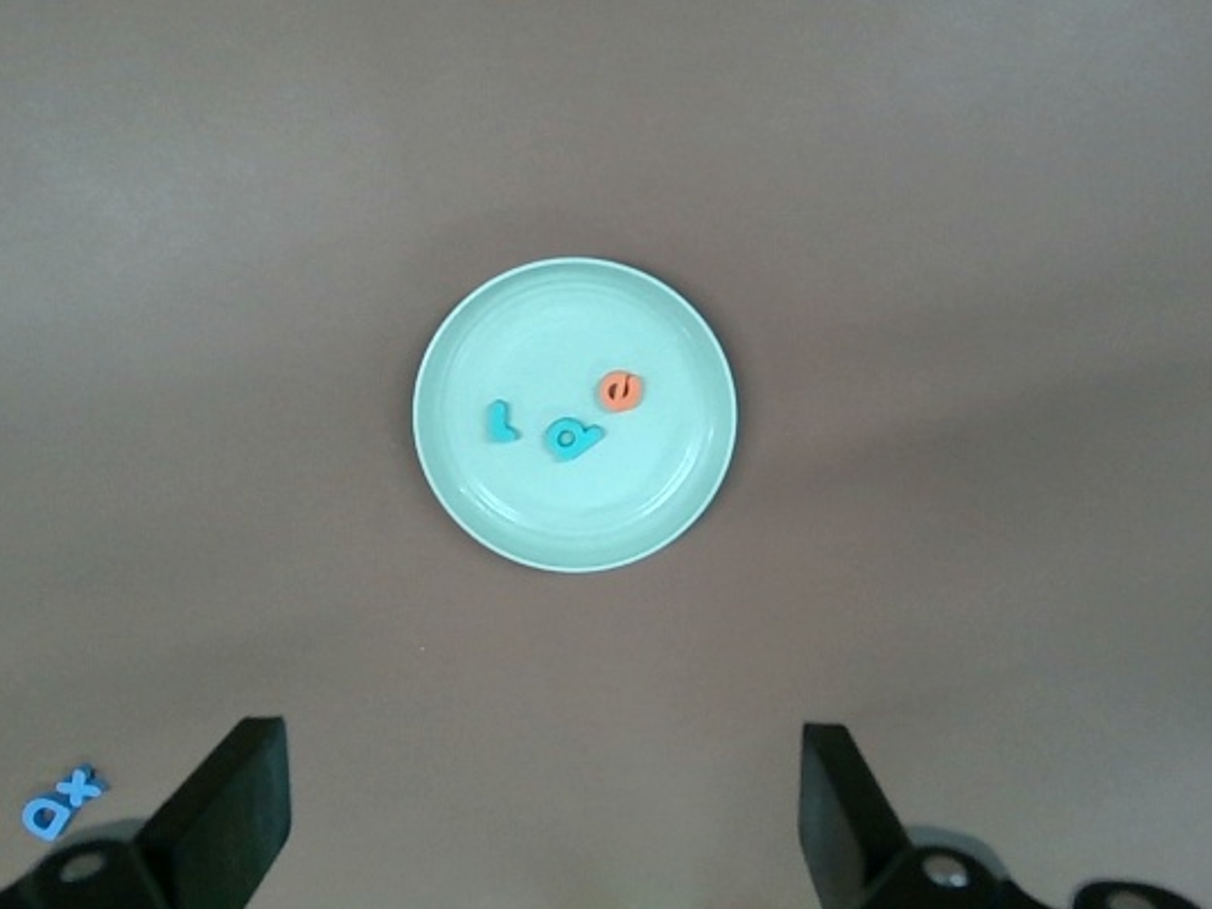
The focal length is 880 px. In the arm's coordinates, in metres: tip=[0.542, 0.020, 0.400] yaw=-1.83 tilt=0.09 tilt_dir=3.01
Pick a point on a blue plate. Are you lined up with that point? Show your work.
Blue plate: at (572, 389)
Where the gripper would land: (579, 390)
Error right in the picture ≈ -0.006 m
Error up in the picture ≈ 0.002 m
Picture right, in the arm's axes = (cos(yaw), sin(yaw)) = (cos(-1.83), sin(-1.83)) = (-0.256, -0.967)
Picture up, in the arm's axes = (-sin(yaw), cos(yaw)) = (0.967, -0.256)
Move = error right * picture right + error up * picture up = -0.006 * (-0.256, -0.967) + 0.002 * (0.967, -0.256) = (0.003, 0.005) m
New position = tip + move = (0.542, 0.020) + (0.003, 0.005) = (0.545, 0.025) m
Distance to move = sqrt(0.003^2 + 0.005^2) = 0.006 m
Lined up (within 0.02 m)? 0.006 < 0.02, so yes
